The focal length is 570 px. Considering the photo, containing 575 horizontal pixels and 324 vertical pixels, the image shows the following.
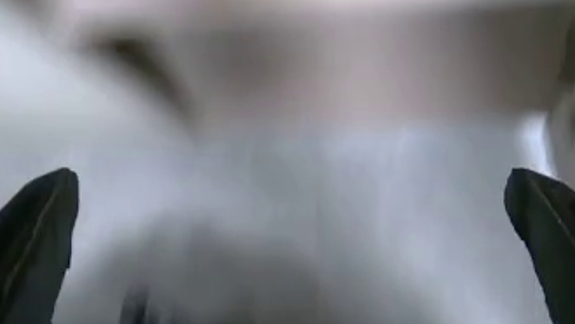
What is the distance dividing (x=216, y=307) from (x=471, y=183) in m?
0.368

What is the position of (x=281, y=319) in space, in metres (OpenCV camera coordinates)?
(-0.007, 0.209, 0.745)

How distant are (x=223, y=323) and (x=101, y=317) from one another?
19.3 cm

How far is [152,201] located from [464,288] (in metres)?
0.434

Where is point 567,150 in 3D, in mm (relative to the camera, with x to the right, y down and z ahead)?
(260, -10, 548)

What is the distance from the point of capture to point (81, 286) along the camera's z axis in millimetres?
830

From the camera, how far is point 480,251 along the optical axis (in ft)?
2.264

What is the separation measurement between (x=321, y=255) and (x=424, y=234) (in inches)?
5.18

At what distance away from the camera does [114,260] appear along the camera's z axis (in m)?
0.821

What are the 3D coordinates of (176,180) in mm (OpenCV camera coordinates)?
(-156, 27, 804)

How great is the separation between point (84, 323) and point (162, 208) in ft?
0.703

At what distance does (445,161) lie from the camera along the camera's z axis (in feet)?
2.334

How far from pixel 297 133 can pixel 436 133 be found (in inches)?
6.91

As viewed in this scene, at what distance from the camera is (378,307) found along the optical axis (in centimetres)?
71.5

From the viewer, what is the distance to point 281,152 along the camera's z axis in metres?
0.764

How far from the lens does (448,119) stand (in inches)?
27.65

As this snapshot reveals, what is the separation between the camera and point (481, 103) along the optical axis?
671 mm

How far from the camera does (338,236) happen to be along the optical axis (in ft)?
2.414
